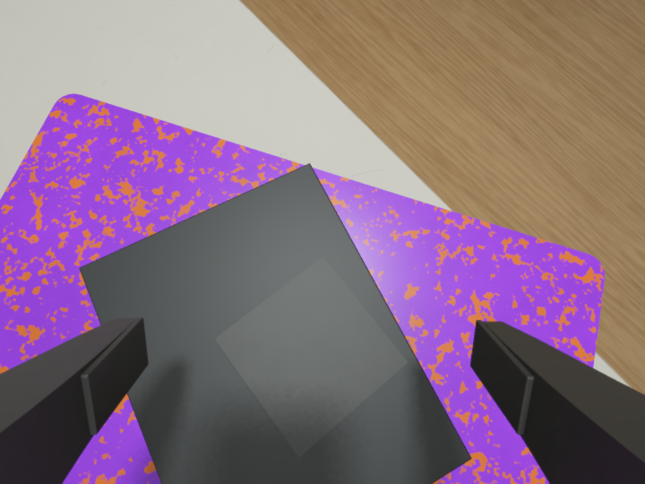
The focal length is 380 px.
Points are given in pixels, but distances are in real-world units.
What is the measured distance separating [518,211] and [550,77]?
46.6 cm

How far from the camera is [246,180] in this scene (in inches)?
10.49

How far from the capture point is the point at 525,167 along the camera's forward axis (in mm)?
1112

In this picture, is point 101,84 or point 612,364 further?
point 612,364

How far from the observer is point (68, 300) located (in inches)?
9.50

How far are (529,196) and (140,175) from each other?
109.5cm

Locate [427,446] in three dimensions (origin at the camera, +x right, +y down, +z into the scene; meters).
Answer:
(0.046, 0.090, 0.169)

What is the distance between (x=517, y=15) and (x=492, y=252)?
1.33 meters

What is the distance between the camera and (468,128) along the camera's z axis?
3.721 feet

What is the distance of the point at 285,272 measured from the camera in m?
0.18

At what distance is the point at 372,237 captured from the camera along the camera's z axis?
0.26 m

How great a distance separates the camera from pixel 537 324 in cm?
25.2

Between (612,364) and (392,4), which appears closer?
(612,364)

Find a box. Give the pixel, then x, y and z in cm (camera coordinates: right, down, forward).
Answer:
[204,386], at (-5.2, 6.4, 17.1)

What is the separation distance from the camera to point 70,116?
0.892 feet

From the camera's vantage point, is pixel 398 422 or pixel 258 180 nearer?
pixel 398 422

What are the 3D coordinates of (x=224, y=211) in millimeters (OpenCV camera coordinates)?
(-49, -15, 191)

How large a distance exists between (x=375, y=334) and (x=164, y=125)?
21.0 cm
